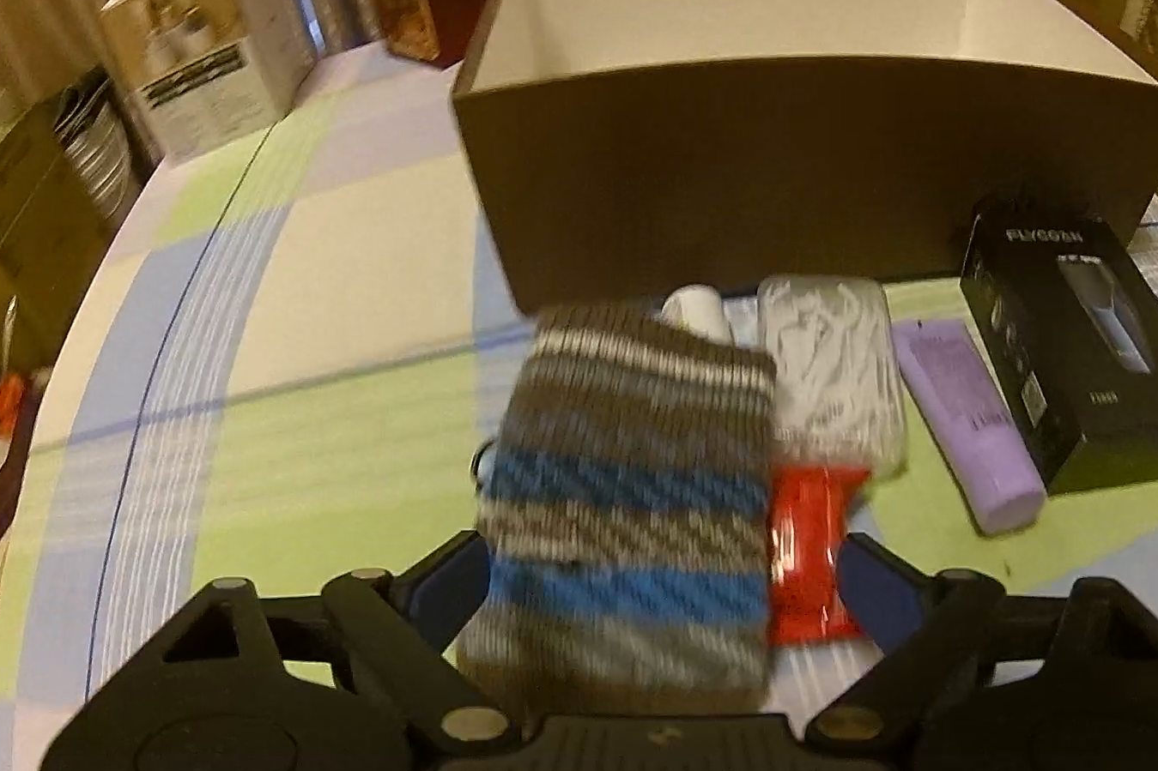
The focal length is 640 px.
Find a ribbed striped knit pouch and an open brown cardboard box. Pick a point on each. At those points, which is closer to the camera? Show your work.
Ribbed striped knit pouch: pixel (626, 493), depth ~ 18.7 cm
Open brown cardboard box: pixel (818, 177), depth ~ 24.7 cm
Comparison: 18.7 < 24.7
Closer: ribbed striped knit pouch
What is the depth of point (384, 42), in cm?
50.8
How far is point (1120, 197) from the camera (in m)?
0.261
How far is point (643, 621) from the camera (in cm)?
17.2
